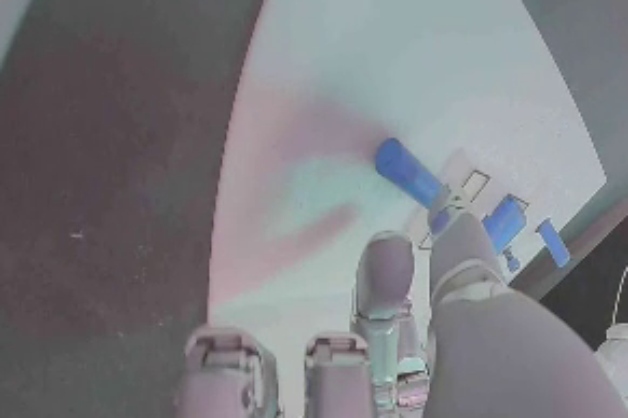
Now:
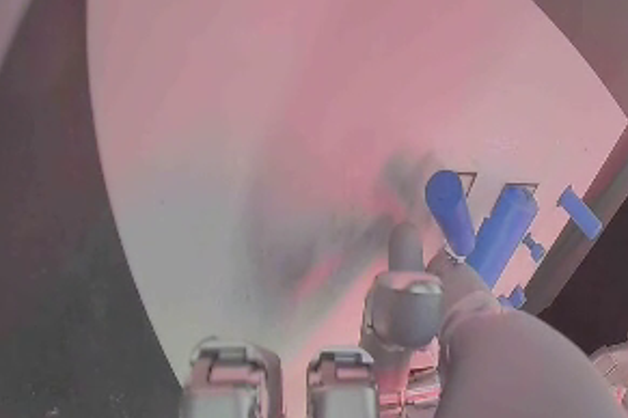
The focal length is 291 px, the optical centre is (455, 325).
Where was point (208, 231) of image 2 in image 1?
[304, 134]
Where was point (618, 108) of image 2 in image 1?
[599, 164]
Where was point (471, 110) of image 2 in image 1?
[497, 130]
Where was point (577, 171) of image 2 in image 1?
[555, 207]
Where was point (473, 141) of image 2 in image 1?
[491, 153]
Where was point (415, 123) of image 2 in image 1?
[460, 124]
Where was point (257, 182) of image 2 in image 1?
[352, 116]
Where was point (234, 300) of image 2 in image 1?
[293, 201]
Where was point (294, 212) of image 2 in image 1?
[364, 151]
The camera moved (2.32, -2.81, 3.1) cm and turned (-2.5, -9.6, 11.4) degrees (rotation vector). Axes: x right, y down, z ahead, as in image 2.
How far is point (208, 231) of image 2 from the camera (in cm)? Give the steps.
Same point in image 1: (304, 134)
Lens distortion: too large to triangulate
Depth by eye ≈ 6.8 cm
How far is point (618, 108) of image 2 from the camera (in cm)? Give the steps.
Same point in image 1: (599, 164)
Lens distortion: too large to triangulate
Depth by eye ≈ 22.5 cm
